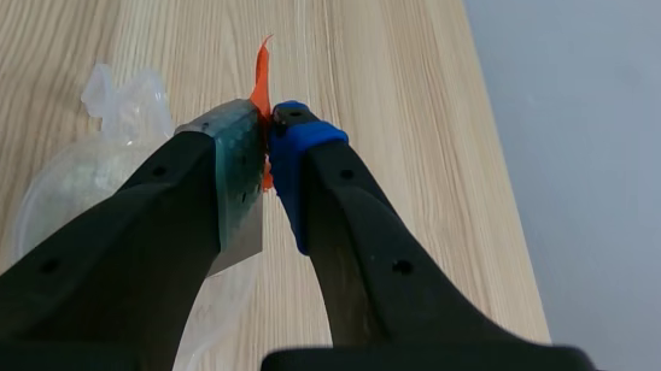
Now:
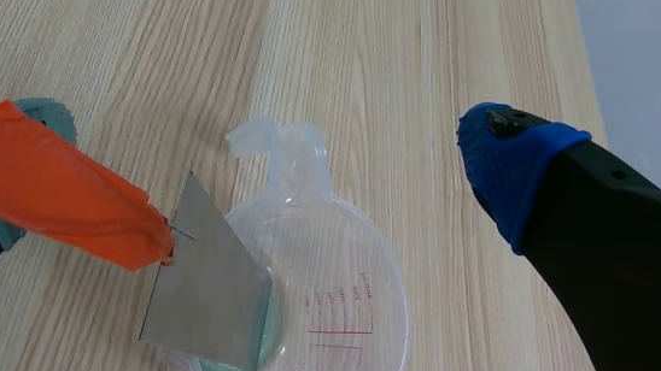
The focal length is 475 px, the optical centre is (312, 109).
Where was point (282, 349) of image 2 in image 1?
hidden
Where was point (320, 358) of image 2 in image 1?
hidden
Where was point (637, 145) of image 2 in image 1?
[523, 84]
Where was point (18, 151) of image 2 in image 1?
moved
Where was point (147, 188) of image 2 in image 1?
out of view
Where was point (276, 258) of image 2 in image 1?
hidden
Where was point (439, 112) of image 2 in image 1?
[315, 62]
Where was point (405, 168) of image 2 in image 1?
hidden
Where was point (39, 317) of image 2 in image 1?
out of view
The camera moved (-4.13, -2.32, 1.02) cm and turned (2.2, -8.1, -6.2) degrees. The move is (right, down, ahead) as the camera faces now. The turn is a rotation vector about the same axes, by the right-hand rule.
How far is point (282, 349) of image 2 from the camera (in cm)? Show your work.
Match in image 1: hidden, so can't triangulate
Depth ~ 24.1 cm
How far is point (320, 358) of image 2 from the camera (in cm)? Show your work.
Match in image 1: hidden, so can't triangulate
Depth ~ 21.5 cm
